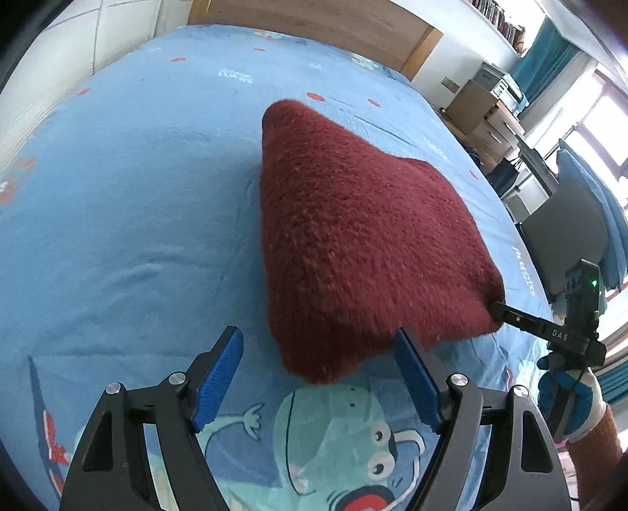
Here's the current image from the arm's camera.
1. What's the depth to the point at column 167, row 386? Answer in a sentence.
From the viewpoint of this photo, the point at column 167, row 386 is 63 mm away.
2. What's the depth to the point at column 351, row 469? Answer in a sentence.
From the viewpoint of this photo, the point at column 351, row 469 is 119 mm away.
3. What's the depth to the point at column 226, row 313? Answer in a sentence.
From the viewpoint of this photo, the point at column 226, row 313 is 144 mm away.
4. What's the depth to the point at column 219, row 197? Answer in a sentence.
From the viewpoint of this photo, the point at column 219, row 197 is 187 mm away.
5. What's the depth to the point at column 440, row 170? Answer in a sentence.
From the viewpoint of this photo, the point at column 440, row 170 is 420 mm away.
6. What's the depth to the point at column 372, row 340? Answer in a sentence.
From the viewpoint of this photo, the point at column 372, row 340 is 115 mm away.
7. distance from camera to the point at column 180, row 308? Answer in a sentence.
The distance from the camera to the point at column 180, row 308 is 134 mm.
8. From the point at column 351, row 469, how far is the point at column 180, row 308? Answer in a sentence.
The point at column 351, row 469 and the point at column 180, row 308 are 156 mm apart.
